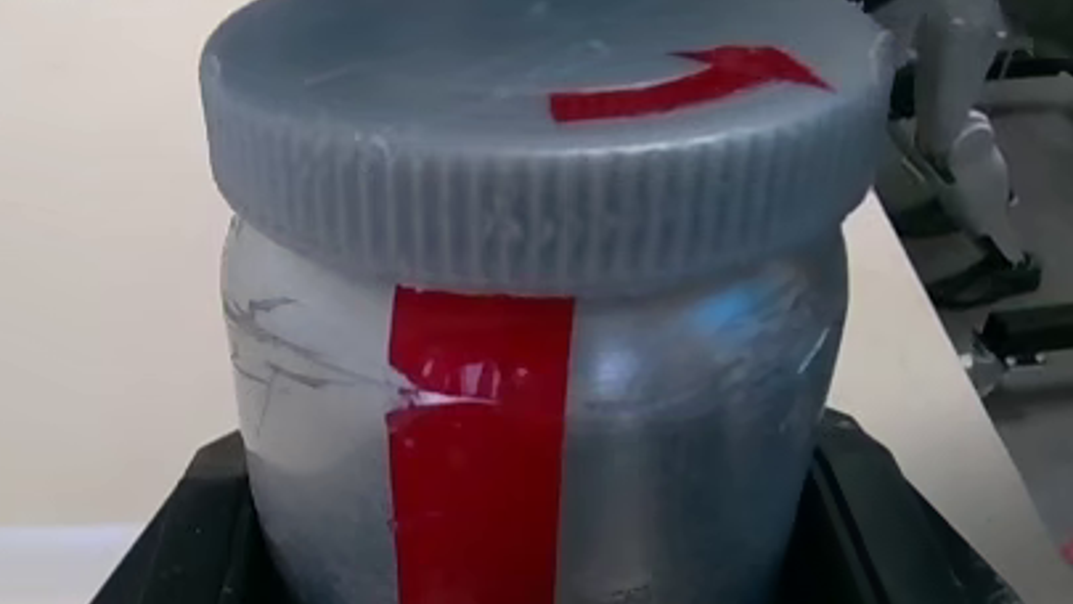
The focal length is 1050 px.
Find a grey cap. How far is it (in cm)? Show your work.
Location: (483, 117)
Edges: (207, 120), (883, 120)
Size in the image = 883 − 207 = 676 px
Actual size ≈ 5.0 cm
Depth = focal length × actual size / size in the image = 1050 × 5.0 / 676 = 7.8 cm
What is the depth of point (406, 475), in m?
0.082
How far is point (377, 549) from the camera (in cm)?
8.8
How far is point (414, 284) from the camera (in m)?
0.074
